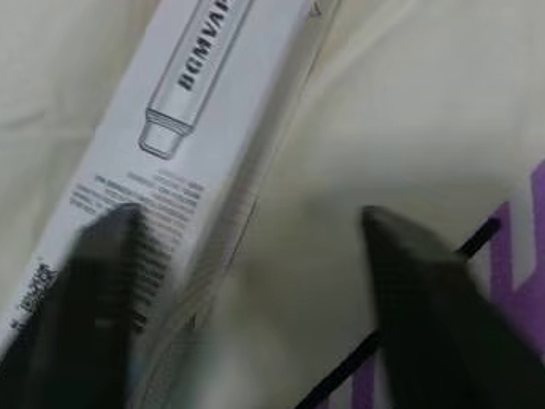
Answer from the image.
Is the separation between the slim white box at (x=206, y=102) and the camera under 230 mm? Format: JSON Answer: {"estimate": true}
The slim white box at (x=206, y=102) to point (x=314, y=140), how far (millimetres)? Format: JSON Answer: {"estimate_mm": 25}
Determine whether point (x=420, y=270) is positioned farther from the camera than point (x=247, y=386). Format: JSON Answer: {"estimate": false}
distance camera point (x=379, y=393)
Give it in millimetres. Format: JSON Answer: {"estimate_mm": 115}
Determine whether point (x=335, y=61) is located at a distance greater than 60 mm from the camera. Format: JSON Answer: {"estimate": true}
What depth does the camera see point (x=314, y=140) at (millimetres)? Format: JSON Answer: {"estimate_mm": 128}
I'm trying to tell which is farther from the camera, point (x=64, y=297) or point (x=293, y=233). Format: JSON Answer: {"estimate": "point (x=293, y=233)"}
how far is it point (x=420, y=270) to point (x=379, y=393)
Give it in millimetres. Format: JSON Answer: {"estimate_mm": 30}
